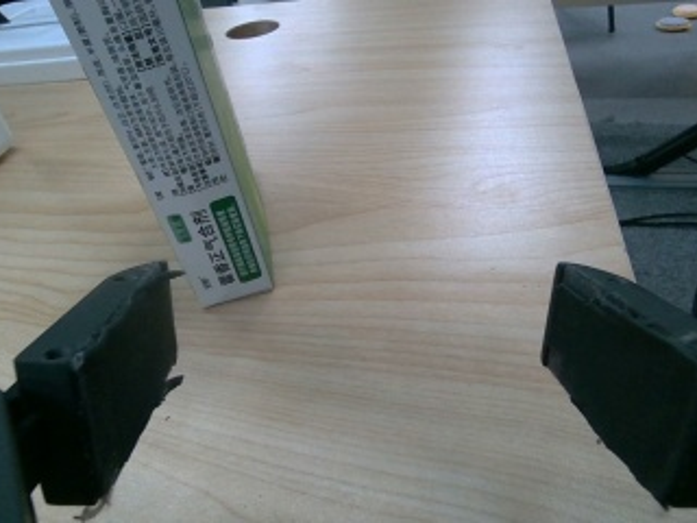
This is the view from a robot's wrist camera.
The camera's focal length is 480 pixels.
Which is at a greater distance from the camera, point [199, 382] or point [637, 242]?

point [637, 242]

in the picture how much farther away point [613, 129] is than point [286, 208]
Report lengths in inches.

49.8

distance camera the carton at [177, 142]
Report lengths in inches.

5.1

What's the distance from my viewpoint to point [393, 373]? Report lengths in inches.

5.7

What's the depth to point [275, 417]? Report lengths in inches.

5.4

Range to point [386, 434]? Report lengths in inches.

5.1

